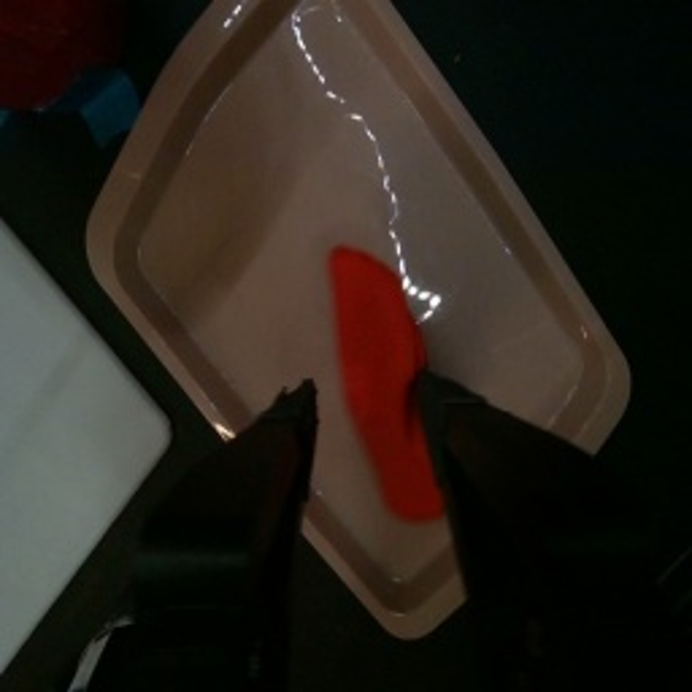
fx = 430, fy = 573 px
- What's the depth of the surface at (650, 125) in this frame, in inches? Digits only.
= 6.9
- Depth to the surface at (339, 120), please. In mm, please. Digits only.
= 178
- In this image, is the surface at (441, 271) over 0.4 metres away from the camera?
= no
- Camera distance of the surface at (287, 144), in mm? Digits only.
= 180
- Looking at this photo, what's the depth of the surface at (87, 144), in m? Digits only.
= 0.181
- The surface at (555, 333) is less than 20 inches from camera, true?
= yes
